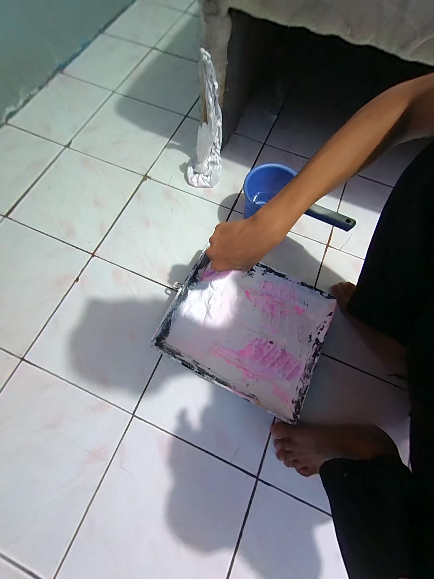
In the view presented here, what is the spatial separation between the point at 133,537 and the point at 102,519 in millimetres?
68

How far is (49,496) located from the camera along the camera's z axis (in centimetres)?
38.3

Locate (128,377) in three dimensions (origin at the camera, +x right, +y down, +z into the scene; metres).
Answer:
(-0.212, 0.212, 0.459)

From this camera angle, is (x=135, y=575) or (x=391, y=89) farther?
(x=135, y=575)

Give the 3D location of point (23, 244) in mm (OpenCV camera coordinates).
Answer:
(-537, -125, 528)

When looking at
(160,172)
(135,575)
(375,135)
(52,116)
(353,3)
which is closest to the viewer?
(375,135)

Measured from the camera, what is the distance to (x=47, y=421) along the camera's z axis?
1.388ft

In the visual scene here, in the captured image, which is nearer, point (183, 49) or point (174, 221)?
point (174, 221)

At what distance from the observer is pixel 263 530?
1.233 ft

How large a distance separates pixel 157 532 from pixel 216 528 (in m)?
0.114

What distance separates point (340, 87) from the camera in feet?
1.416

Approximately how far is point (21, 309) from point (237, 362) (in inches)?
21.95

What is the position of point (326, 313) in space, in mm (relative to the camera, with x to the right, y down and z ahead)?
(262, 58, 454)

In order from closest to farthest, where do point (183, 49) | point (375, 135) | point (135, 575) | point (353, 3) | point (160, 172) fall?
point (375, 135), point (353, 3), point (135, 575), point (160, 172), point (183, 49)

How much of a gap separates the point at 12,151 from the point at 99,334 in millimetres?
656

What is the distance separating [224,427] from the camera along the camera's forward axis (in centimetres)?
42.6

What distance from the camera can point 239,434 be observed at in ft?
1.384

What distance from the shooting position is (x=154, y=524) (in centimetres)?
37.3

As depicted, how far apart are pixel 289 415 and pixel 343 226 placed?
0.423m

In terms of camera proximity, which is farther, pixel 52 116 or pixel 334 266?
pixel 52 116

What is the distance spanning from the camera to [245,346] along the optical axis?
0.450m

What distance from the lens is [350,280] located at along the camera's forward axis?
524 mm

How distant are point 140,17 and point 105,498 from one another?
62.73 inches
